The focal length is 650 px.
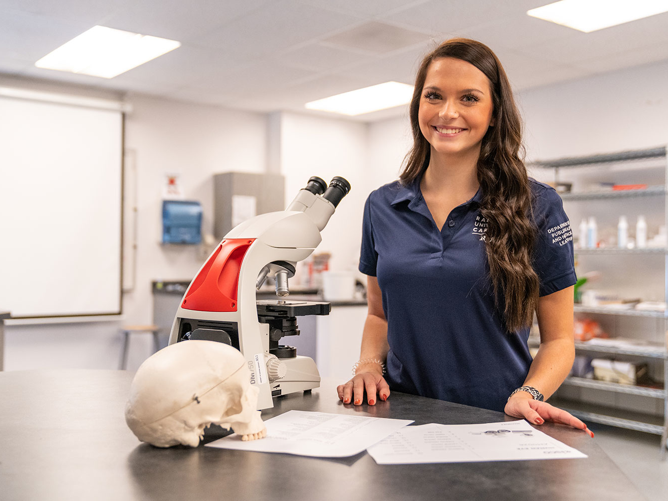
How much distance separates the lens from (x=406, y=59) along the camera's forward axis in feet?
14.1

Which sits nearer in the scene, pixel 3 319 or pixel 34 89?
pixel 3 319

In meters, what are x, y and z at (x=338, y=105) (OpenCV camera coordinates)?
(0.04, -1.29, 5.78)

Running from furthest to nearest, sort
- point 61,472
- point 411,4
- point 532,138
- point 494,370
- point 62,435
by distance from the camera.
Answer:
point 532,138, point 411,4, point 494,370, point 62,435, point 61,472

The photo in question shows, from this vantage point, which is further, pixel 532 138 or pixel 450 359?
pixel 532 138

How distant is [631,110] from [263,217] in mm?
4030

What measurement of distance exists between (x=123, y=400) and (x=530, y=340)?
402 centimetres

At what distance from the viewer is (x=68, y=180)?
16.3ft

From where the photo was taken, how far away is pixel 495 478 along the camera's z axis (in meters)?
0.81

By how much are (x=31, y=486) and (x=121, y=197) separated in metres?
4.64

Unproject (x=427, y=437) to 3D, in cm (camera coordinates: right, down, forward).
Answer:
(14, 28, 99)

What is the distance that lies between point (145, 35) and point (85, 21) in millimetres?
375

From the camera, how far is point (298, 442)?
96cm

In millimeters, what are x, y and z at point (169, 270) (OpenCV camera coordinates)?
(-1392, 172, 5515)

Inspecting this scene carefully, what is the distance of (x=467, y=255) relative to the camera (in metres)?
1.36

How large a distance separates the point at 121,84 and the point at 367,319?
13.3 feet

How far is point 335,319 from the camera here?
14.5 feet

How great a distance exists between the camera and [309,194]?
4.56 ft

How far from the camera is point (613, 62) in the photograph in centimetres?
436

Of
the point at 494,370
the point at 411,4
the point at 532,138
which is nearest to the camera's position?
the point at 494,370

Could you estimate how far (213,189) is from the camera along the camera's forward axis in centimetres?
579

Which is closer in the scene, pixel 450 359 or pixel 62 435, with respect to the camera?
pixel 62 435

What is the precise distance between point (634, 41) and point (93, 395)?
3775 millimetres
